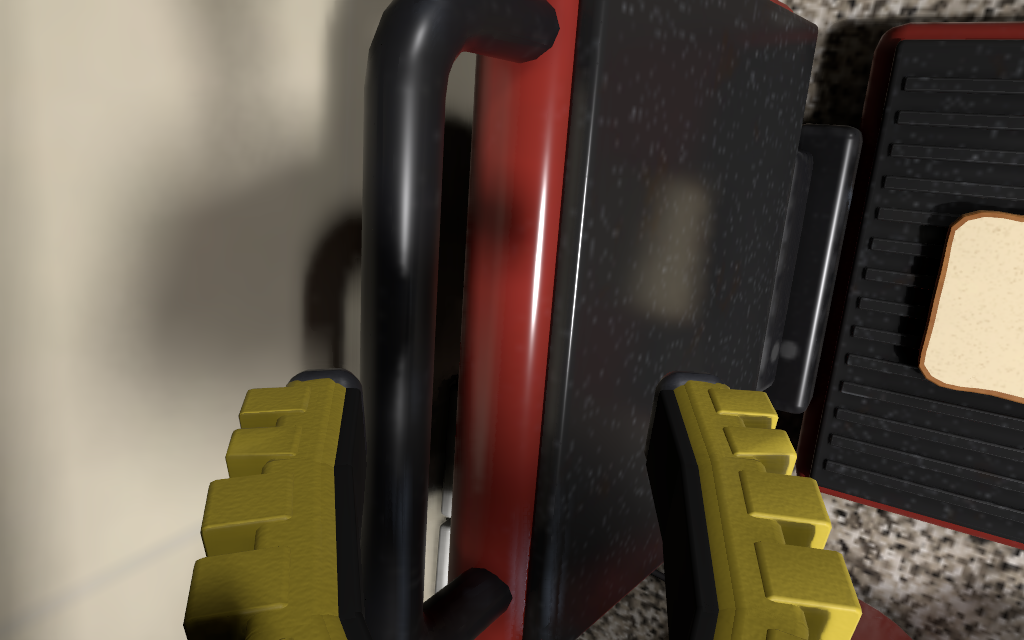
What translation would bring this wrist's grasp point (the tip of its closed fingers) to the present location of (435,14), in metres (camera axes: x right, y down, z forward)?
(-0.020, -0.103, 0.056)

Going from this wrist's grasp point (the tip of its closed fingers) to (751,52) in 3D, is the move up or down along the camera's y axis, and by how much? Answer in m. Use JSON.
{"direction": "up", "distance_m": 0.142}

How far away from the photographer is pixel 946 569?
0.477 meters

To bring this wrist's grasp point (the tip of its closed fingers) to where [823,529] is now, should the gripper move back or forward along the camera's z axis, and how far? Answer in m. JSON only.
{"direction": "back", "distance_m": 0.024}

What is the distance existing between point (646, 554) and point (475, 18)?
258 millimetres

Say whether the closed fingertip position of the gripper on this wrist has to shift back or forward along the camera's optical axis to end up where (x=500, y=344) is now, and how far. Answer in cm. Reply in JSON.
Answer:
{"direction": "forward", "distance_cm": 13.0}

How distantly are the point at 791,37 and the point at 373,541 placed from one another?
296mm

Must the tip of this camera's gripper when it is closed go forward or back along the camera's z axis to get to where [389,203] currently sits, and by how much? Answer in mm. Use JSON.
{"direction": "forward", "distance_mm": 62}

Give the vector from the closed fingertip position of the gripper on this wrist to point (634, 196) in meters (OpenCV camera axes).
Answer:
(0.045, -0.070, 0.134)

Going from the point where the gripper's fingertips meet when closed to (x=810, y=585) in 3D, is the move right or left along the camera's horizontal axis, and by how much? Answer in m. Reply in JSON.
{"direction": "right", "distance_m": 0.037}

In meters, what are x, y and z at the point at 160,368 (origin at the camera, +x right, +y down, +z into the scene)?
(-0.117, 0.016, 0.231)

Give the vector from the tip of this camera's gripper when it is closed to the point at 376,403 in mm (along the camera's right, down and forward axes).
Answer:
(-39, -1, 78)

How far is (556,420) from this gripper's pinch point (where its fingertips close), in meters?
0.134

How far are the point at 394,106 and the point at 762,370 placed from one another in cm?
31.8

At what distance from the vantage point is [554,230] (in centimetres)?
23.8

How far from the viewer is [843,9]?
0.444 metres

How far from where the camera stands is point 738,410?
118mm

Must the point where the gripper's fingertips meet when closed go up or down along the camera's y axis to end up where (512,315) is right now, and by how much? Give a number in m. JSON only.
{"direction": "up", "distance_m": 0.027}

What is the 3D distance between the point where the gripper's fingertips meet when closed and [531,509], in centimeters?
15.5

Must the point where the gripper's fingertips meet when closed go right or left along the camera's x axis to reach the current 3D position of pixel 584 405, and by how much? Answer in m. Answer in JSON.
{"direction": "right", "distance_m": 0.027}
